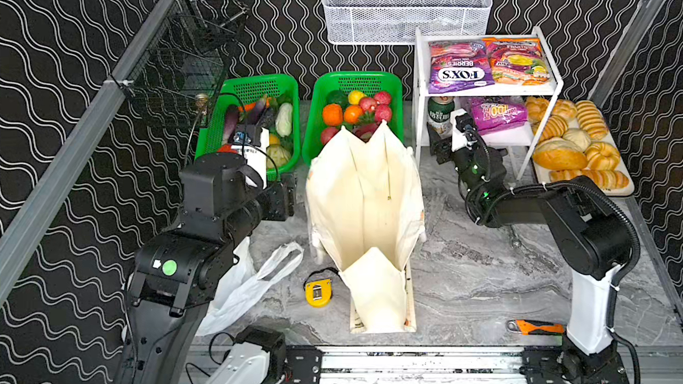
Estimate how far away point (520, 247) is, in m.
0.923
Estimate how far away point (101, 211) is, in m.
0.707
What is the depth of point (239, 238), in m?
0.483
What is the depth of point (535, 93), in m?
0.791
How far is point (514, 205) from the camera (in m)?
0.710
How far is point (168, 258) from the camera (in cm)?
39.8
